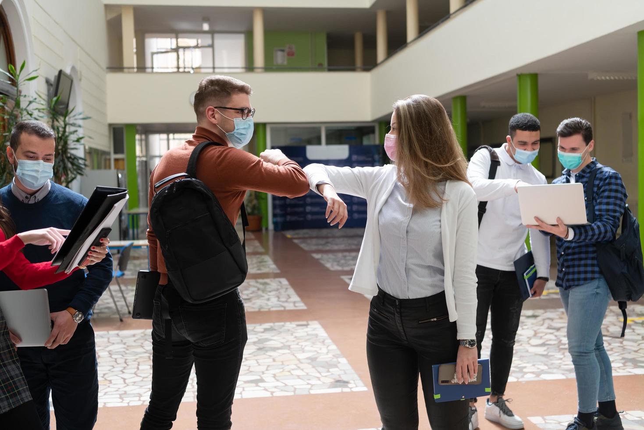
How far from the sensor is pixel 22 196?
8.04ft

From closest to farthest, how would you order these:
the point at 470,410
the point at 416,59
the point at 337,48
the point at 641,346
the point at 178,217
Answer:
the point at 178,217
the point at 470,410
the point at 641,346
the point at 416,59
the point at 337,48

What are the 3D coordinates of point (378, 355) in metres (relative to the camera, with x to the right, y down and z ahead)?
(0.21, 0.52, 2.31)

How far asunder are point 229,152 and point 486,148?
184 centimetres

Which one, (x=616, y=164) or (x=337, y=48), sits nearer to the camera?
(x=616, y=164)

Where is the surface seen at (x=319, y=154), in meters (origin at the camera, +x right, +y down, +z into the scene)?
(-0.06, -1.62, 16.69)

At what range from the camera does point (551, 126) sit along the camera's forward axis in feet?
52.9

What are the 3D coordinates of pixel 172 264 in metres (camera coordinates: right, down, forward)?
(-0.49, 0.16, 2.06)

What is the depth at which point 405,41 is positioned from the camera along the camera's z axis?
67.4ft

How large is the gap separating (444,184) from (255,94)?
14735 mm

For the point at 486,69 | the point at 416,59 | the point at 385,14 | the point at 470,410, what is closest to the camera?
the point at 470,410

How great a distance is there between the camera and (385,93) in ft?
50.9

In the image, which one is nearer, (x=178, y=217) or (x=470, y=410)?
(x=178, y=217)

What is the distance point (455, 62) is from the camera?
36.3ft

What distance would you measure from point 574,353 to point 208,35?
1723 centimetres

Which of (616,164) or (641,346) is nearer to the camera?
(641,346)

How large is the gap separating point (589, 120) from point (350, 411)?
1238 cm

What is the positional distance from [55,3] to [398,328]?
976 cm

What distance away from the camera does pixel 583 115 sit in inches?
566

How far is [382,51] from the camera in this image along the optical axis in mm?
16688

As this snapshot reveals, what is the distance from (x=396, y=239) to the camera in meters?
2.27

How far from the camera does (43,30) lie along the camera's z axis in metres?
9.25

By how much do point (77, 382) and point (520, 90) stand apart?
876cm
